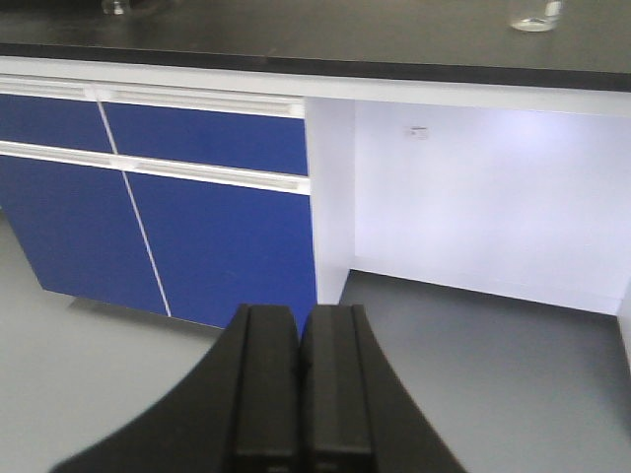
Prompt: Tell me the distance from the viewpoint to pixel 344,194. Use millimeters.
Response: Roughly 1088 mm from the viewpoint.

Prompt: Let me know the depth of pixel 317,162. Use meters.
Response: I'd estimate 0.843 m.

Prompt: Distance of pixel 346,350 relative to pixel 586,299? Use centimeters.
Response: Roughly 133.0 cm in a straight line.

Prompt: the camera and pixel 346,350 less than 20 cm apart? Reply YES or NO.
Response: YES.

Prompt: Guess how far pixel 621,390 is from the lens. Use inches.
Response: 42.6 in.

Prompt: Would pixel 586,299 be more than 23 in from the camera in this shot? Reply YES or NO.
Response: YES.

